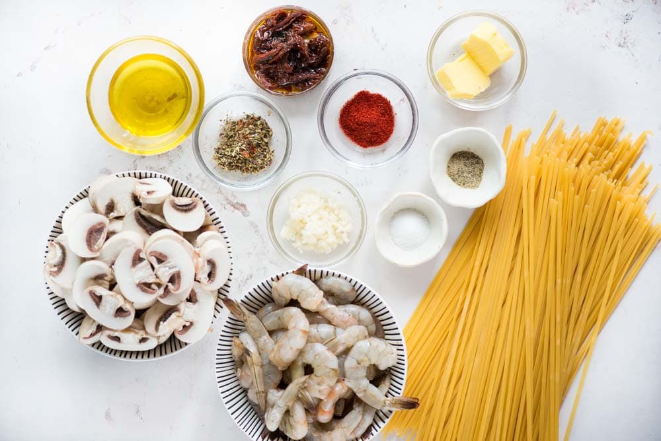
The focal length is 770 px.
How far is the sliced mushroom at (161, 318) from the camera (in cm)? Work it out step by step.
Edges: (143, 321), (184, 321)
True span ≈ 2.9 cm
Span in the image = 184 - 143 = 41 px
Depth = focal length · true span / span in the image = 770 · 2.9 / 41 = 54.5 cm
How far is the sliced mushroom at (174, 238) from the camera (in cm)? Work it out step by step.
Edges: (145, 242), (194, 251)
True span ≈ 3.4 cm
Span in the image = √((194 - 145)² + (251 - 242)²) = 50 px
Depth = focal length · true span / span in the image = 770 · 3.4 / 50 = 52.4 cm
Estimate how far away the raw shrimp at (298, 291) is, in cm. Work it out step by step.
Edges: (288, 272), (314, 311)
True span ≈ 3.4 cm
Span in the image = √((314 - 288)² + (311 - 272)²) = 47 px
Depth = focal length · true span / span in the image = 770 · 3.4 / 47 = 55.7 cm
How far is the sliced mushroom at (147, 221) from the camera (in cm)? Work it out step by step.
Edges: (126, 214), (167, 229)
True span ≈ 3.0 cm
Span in the image = √((167 - 126)² + (229 - 214)²) = 44 px
Depth = focal length · true span / span in the image = 770 · 3.0 / 44 = 52.5 cm
